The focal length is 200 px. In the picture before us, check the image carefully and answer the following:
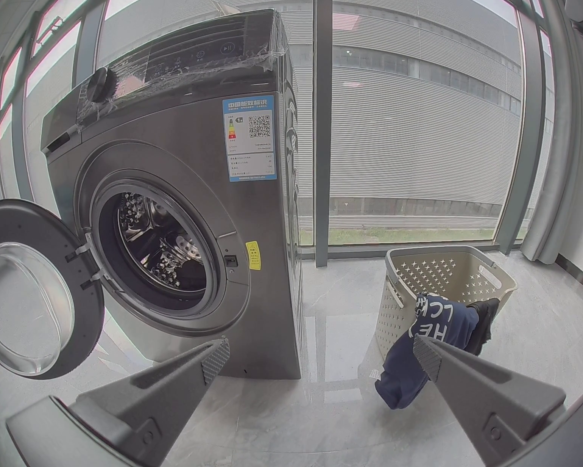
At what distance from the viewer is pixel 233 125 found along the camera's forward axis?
0.781ft

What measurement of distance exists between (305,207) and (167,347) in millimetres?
875

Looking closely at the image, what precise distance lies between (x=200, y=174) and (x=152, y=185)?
10.1 centimetres

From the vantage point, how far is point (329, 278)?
100.4 centimetres

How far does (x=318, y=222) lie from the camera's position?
0.99 metres

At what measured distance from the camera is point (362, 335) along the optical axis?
2.186 ft

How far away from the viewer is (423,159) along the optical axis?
0.95 m

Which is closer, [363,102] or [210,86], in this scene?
[210,86]

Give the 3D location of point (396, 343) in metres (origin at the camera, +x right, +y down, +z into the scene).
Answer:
(0.234, 0.252, 0.371)

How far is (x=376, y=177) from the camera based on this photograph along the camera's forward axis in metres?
1.03

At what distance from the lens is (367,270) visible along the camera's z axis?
1.04m

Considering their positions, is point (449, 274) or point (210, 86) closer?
point (210, 86)

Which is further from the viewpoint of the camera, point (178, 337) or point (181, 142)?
point (178, 337)

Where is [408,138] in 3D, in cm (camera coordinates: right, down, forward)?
(63.0, -54.0, 91.3)

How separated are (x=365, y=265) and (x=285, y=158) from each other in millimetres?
963

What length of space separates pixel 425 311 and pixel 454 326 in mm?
82

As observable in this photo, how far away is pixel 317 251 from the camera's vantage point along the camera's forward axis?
1.06m

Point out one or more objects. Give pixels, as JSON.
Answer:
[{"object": "drum", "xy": [158, 252]}]
